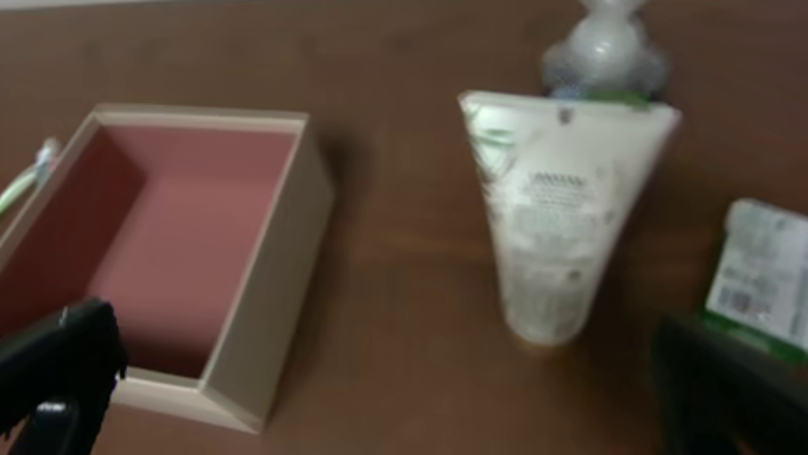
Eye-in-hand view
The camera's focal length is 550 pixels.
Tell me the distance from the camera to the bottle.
34.1 centimetres
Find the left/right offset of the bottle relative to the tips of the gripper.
right 14.1 centimetres
